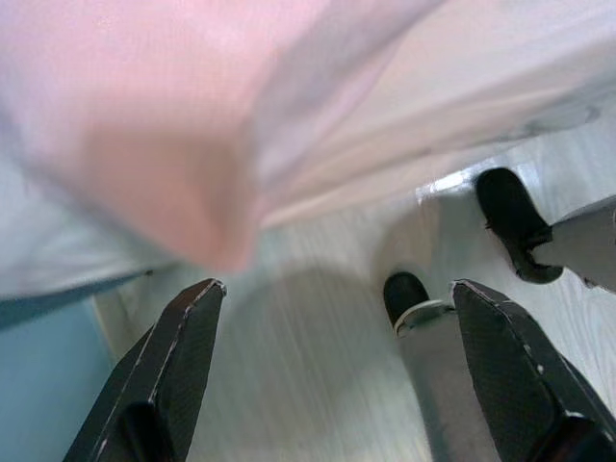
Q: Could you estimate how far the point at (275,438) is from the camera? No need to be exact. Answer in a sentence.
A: The point at (275,438) has a depth from the camera of 64 centimetres.
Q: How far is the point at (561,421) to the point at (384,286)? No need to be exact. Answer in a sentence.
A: The segment joining the point at (561,421) and the point at (384,286) has a length of 54 centimetres.
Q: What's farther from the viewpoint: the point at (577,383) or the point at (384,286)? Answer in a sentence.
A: Of the pair the point at (577,383) and the point at (384,286), the one farther out is the point at (384,286).
